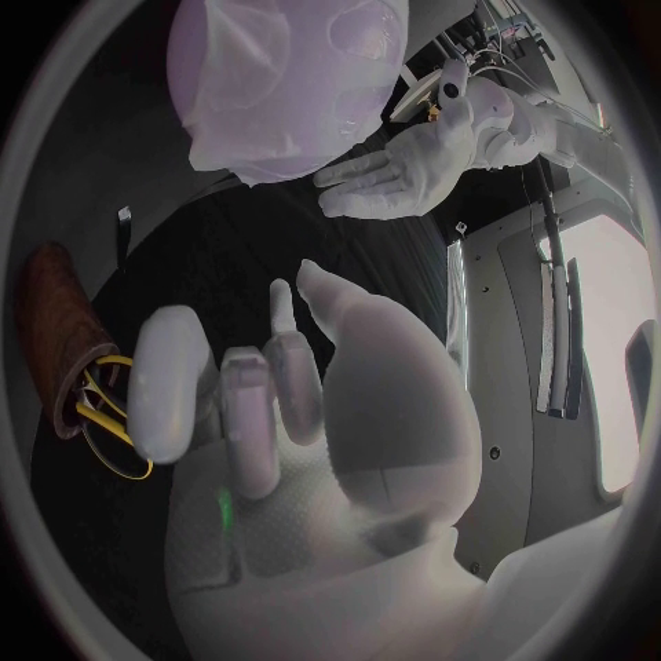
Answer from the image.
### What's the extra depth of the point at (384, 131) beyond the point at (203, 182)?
The point at (384, 131) sits 140.5 cm further back.

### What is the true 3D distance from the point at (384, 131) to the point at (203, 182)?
Roughly 232.3 cm.

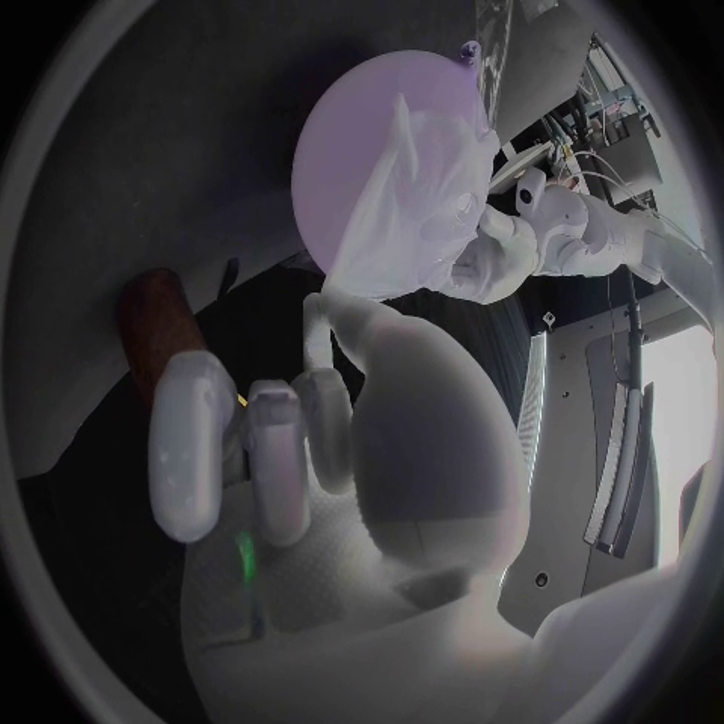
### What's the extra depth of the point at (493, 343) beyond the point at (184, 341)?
The point at (493, 343) sits 119.4 cm further back.

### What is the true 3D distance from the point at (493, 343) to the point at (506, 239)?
Roughly 143.7 cm.

